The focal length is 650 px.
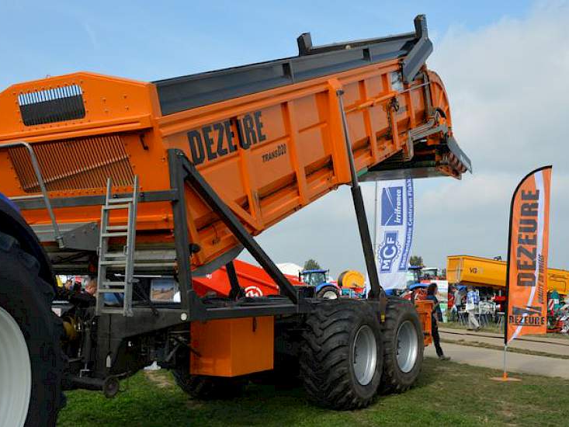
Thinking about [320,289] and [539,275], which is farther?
[320,289]

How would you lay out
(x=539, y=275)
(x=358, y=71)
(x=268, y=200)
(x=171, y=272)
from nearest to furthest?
(x=171, y=272), (x=268, y=200), (x=358, y=71), (x=539, y=275)

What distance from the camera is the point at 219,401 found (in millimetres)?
8367

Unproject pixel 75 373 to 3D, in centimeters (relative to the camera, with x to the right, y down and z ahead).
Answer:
(-171, 131, 544)

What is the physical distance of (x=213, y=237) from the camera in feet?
21.1

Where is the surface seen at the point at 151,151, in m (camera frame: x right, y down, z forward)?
(-1.12, -0.53, 5.57)

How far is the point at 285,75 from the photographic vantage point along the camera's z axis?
7.25m

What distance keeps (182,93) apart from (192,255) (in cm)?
148

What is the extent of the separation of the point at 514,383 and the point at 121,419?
234 inches

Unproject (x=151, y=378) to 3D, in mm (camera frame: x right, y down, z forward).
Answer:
(-2099, 2614, 10436)

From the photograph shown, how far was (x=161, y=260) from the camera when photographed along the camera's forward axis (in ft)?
19.8

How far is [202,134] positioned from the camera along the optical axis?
609cm

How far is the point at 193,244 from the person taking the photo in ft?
19.5

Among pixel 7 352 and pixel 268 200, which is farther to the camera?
pixel 268 200

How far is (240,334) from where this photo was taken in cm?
647

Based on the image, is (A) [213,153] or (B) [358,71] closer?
(A) [213,153]

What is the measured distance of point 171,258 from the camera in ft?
19.6

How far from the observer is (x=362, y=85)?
8.75 meters

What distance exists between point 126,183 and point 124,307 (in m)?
1.15

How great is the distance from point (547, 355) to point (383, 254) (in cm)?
669

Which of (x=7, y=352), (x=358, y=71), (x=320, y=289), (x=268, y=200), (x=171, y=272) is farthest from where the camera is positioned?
(x=320, y=289)

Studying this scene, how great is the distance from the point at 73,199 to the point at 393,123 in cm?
516

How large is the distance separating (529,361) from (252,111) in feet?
31.4
